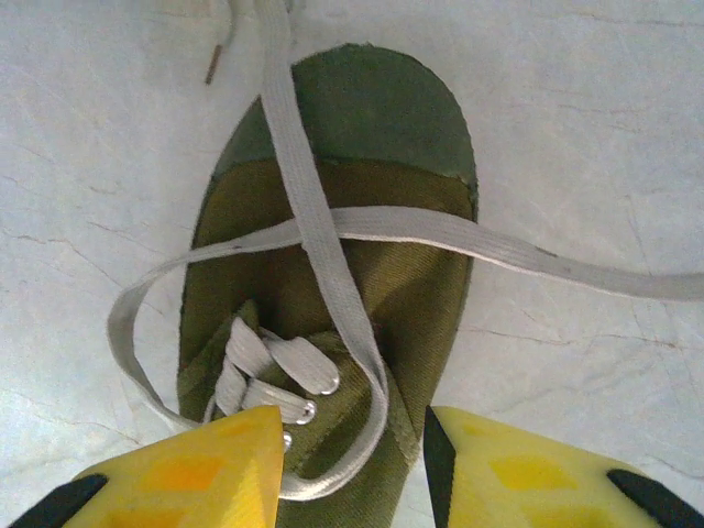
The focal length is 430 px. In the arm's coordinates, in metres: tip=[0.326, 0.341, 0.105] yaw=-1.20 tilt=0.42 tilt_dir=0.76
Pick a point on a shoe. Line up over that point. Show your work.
Shoe: at (363, 121)
Where the gripper would land: (373, 374)
Offset right in the picture ≈ -0.004 m
Offset up in the picture ≈ 0.077 m
Picture right, in the arm's axes = (cos(yaw), sin(yaw)) = (cos(-1.20), sin(-1.20)) = (0.362, -0.932)
Picture up, in the arm's axes = (-sin(yaw), cos(yaw)) = (0.932, 0.362)
Move = offset right × picture right + offset up × picture up = -0.004 × (0.362, -0.932) + 0.077 × (0.932, 0.362) = (0.070, 0.032) m
New position = tip + move = (0.326, 0.341) + (0.070, 0.032) = (0.396, 0.373) m
Length of the move = √(0.070² + 0.032²) = 0.077 m
Lined up to begin with (within 0.02 m)? 0.077 ≥ 0.02, so no
